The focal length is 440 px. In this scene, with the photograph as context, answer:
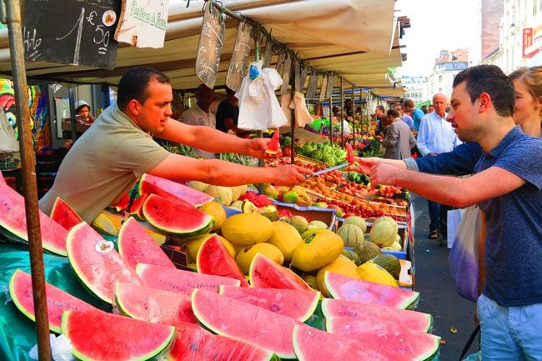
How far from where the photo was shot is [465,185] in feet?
6.37

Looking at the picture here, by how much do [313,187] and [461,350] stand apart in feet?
11.6

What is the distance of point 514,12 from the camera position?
45844 millimetres

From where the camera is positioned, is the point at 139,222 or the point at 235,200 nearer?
the point at 139,222

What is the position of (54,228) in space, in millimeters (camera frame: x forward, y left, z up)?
(1907, 948, -208)

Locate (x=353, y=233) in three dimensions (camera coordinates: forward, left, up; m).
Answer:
(3.86, -0.73, -0.47)

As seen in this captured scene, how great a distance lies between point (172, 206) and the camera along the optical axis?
247 cm

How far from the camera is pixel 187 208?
249 centimetres

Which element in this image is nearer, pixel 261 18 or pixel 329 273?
pixel 329 273

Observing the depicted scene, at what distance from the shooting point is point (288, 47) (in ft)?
21.1

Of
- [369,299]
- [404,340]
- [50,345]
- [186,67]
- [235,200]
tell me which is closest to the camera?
[50,345]

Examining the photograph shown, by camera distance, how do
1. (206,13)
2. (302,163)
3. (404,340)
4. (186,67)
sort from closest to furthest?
(404,340)
(206,13)
(186,67)
(302,163)

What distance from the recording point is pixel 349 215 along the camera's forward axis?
535 centimetres

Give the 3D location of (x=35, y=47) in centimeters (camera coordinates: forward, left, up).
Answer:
(192, 104, 58)

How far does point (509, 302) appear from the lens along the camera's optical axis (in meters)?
2.09

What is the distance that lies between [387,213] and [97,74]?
5.27 metres

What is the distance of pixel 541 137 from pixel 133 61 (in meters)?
5.10

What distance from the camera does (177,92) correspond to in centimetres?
1067

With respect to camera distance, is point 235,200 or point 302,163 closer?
point 235,200

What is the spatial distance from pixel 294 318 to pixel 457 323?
3.51 meters

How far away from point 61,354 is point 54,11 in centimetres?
161

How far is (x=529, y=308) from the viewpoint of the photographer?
205 centimetres

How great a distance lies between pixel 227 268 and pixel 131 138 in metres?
0.90
